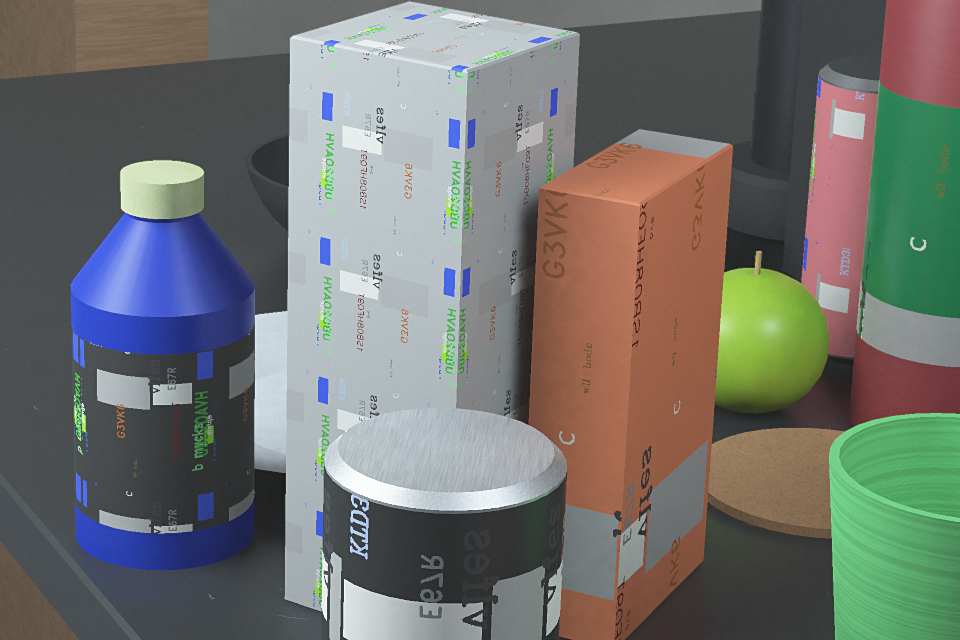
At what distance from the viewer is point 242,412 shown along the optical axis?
0.938 metres

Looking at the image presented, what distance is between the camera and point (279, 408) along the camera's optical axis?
42.56 inches

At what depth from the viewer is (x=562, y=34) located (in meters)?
0.862

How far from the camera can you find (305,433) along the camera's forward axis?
0.891 meters

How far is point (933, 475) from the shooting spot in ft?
2.650

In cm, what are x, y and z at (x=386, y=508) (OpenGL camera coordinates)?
(-2.7, -5.5, -74.5)

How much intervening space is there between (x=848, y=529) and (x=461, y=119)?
182 mm

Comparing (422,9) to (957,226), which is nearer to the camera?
(422,9)

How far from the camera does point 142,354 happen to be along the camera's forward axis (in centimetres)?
91.0

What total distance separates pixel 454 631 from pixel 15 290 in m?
0.525

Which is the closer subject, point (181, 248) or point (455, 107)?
point (455, 107)

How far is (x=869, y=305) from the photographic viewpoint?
3.519 feet

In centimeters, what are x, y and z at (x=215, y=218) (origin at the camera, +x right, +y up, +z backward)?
(-13.9, 5.3, -133.8)

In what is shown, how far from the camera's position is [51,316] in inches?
46.81

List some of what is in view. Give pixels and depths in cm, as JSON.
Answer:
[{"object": "box", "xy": [630, 367], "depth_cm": 85.3}]

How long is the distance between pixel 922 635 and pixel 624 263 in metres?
0.168

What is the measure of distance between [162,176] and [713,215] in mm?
198

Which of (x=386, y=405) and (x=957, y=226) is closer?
(x=386, y=405)
